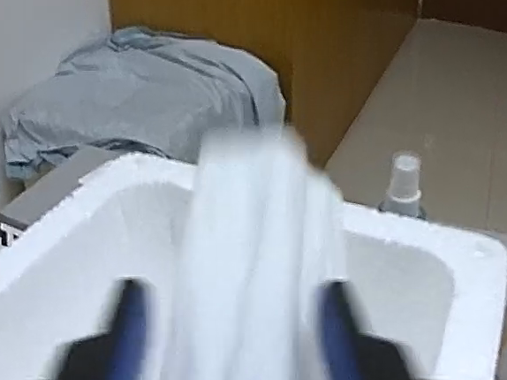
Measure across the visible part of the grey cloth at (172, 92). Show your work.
Physical size ≈ 69.3 cm
Opposite edges: (9, 110), (277, 82)
Size in the image = √((277 − 9)² + (110 − 82)²) = 269 px
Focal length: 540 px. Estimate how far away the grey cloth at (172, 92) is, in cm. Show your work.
Distance = focal length × physical size / size in the image = 540 × 69.3 / 269 = 139.1 cm
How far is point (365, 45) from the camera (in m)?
2.19
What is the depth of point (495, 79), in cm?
266.1
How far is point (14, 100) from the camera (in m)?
1.32
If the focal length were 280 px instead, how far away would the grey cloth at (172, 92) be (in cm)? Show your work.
Distance = focal length × physical size / size in the image = 280 × 69.3 / 269 = 72.1 cm
